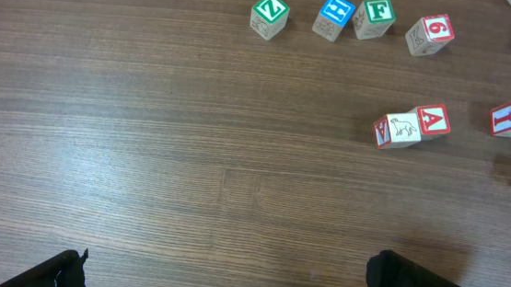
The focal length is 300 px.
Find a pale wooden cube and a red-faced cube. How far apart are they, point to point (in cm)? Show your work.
Pale wooden cube: at (398, 133), depth ~ 28.9 cm
Red-faced cube: at (508, 114), depth ~ 30.0 cm
Offset in the image plane ~ 12.0 cm
Depth offset = 30.0 - 28.9 = 1.1 cm
Distance = sqrt(offset in the image plane**2 + depth offset**2) = sqrt(12.0**2 + 1.1**2) = 12.1 cm
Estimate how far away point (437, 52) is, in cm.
34.0
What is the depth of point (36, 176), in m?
0.311
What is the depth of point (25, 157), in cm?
31.5
